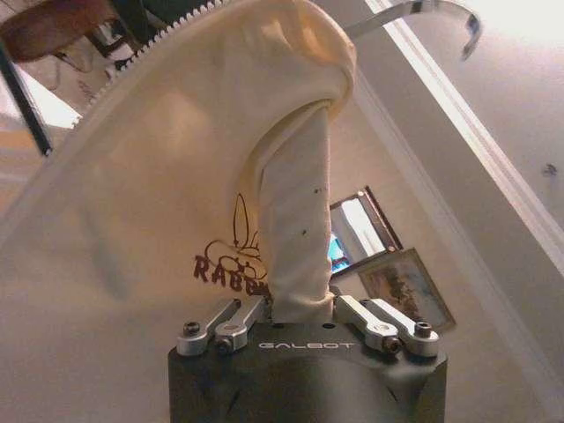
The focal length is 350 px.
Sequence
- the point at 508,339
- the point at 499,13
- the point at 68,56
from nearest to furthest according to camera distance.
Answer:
the point at 499,13 → the point at 68,56 → the point at 508,339

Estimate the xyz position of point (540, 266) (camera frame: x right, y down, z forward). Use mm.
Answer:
(1977, 392, 2564)

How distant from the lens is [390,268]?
3478 mm

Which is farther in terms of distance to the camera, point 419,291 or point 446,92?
point 419,291

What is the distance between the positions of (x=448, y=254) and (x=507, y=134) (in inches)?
54.63

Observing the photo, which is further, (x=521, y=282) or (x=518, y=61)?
(x=521, y=282)

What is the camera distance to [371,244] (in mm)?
3543

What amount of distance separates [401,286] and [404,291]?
0.053 metres

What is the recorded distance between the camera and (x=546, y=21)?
1839 mm

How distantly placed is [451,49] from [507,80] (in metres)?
0.571

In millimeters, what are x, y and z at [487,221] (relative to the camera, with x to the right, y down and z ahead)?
(1824, 63, 2968)

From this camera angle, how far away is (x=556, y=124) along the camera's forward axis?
2040 mm

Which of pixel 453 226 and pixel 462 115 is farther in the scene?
pixel 453 226

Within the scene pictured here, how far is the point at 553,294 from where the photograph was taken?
2.561 m

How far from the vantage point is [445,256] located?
11.301ft

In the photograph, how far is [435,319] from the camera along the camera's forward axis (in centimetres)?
326.6

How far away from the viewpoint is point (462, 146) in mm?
2826

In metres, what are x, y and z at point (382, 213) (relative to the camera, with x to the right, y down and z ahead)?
(1.093, -0.007, 3.603)

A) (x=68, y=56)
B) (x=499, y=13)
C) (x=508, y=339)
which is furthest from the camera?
(x=508, y=339)

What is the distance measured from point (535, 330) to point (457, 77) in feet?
7.539

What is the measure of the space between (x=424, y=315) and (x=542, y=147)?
1771mm

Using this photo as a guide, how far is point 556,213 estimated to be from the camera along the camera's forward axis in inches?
92.30

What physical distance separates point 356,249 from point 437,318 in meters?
0.999
